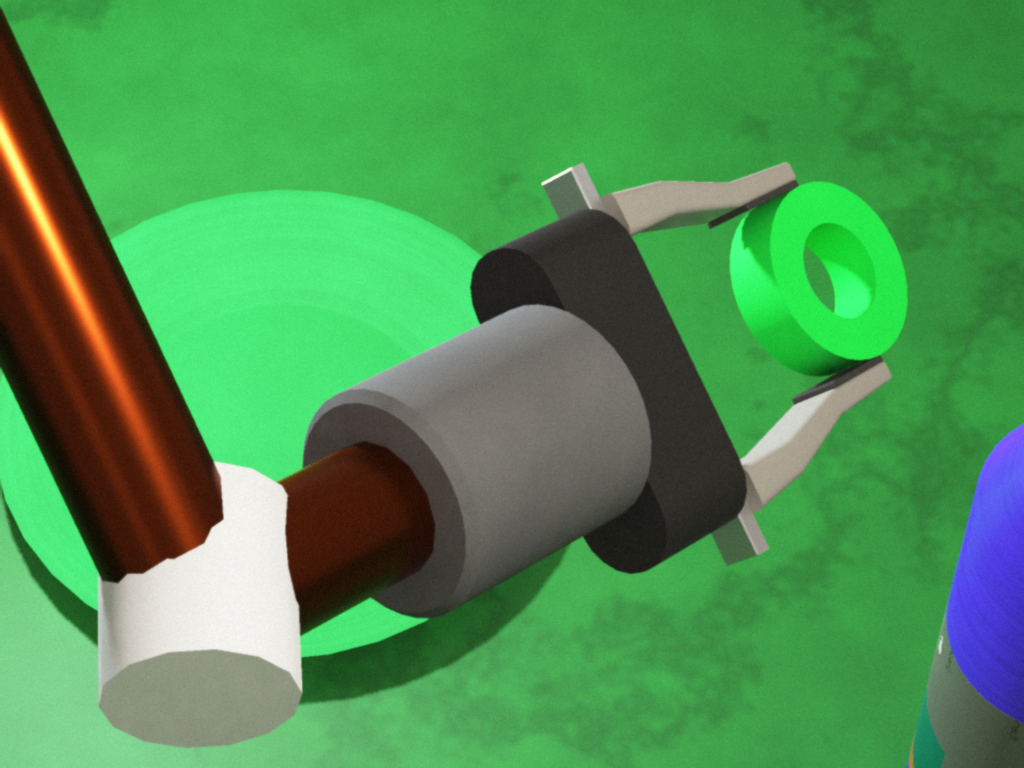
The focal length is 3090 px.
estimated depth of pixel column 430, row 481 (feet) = 2.7
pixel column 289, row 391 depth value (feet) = 4.4
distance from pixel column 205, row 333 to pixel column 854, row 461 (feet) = 1.0
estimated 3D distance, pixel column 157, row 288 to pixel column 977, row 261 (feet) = 1.2
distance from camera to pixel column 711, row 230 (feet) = 4.6
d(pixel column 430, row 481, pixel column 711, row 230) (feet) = 2.0
